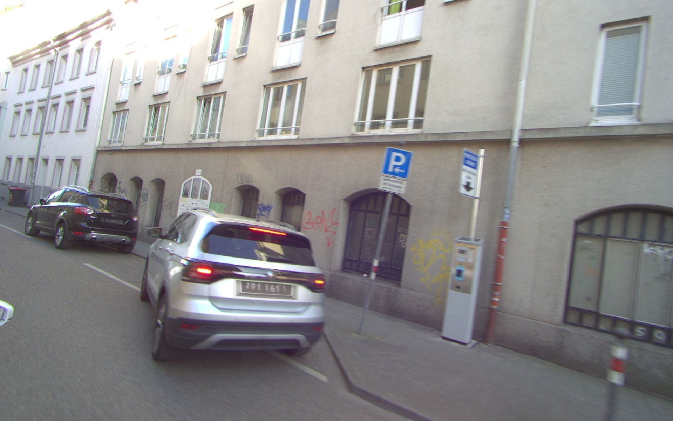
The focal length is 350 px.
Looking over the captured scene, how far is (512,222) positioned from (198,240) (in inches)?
198

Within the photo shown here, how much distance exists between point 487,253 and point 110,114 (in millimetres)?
17290

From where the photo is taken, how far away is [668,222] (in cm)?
497

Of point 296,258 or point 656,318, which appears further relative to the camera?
point 656,318

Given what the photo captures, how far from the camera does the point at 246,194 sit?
1063cm

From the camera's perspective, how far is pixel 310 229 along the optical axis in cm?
843

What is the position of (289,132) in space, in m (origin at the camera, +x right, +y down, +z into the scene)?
(-1.36, -2.34, 9.66)

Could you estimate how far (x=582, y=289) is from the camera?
546 centimetres

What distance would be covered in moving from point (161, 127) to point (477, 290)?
13093 mm

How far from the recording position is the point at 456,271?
18.9 feet

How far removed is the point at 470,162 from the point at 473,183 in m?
0.34

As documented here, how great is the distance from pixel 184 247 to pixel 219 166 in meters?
7.58

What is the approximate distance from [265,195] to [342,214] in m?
2.57

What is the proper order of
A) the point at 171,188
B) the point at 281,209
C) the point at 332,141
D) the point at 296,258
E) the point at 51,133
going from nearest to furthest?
the point at 296,258 < the point at 332,141 < the point at 281,209 < the point at 171,188 < the point at 51,133

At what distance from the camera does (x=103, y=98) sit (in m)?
16.5

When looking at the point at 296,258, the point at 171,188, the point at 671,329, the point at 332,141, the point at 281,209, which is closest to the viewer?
the point at 296,258

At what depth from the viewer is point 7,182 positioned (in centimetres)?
2319

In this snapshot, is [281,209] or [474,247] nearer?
[474,247]

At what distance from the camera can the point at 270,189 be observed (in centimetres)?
938

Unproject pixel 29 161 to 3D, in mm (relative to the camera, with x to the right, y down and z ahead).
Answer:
(-19214, -3518, 21524)

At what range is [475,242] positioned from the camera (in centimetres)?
596

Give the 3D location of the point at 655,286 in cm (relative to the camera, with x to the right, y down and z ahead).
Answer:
(458, 92, 498)
